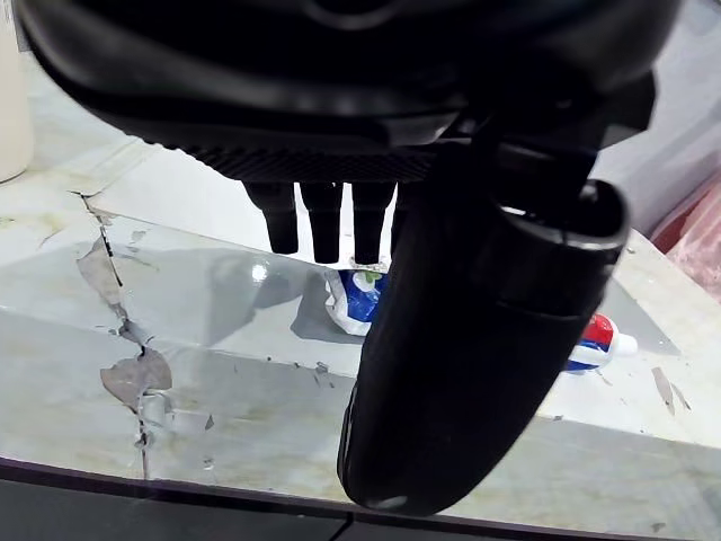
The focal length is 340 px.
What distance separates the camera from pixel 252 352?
152mm

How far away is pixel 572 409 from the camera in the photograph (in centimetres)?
18.5

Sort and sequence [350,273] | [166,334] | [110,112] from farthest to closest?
[350,273], [166,334], [110,112]

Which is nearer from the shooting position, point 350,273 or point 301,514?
point 350,273

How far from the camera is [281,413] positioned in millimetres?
169

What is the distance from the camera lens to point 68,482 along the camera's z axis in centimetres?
19.6

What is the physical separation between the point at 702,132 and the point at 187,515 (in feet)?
2.895

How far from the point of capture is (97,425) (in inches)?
6.57

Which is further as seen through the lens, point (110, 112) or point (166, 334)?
point (166, 334)

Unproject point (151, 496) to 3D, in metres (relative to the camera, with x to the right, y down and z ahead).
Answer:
(-0.137, 0.130, 0.208)

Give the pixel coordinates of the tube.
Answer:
(363, 294)

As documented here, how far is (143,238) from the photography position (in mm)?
186

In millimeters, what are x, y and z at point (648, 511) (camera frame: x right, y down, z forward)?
(199, 166, 246)

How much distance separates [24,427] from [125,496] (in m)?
0.075

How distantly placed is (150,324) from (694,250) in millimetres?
897

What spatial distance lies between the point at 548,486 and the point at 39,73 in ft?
1.708

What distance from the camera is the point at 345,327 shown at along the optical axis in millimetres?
175

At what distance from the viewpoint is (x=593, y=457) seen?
0.661 ft
